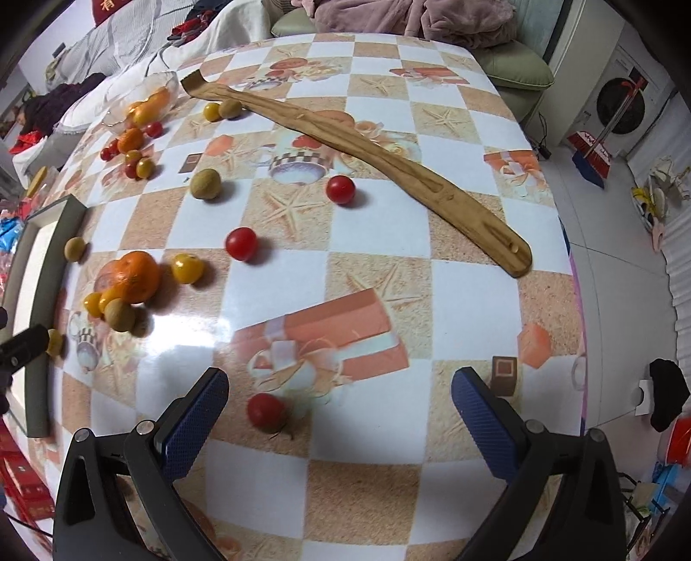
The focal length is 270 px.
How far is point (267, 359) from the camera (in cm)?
14.9
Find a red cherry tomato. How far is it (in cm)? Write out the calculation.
Position in the image: (241, 242)
Endpoints: (231, 256), (252, 229)
Span in pixels = √((252 - 231)² + (256 - 229)²) = 34 px
Real span ≈ 2.1 cm
Depth = focal length · real span / span in pixels = 270 · 2.1 / 34 = 16.7 cm
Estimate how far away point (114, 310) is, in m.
0.139
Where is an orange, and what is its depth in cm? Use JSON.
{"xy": [135, 141], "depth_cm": 21.1}
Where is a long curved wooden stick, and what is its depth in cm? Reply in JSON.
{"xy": [437, 193], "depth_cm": 16.7}
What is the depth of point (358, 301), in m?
0.157
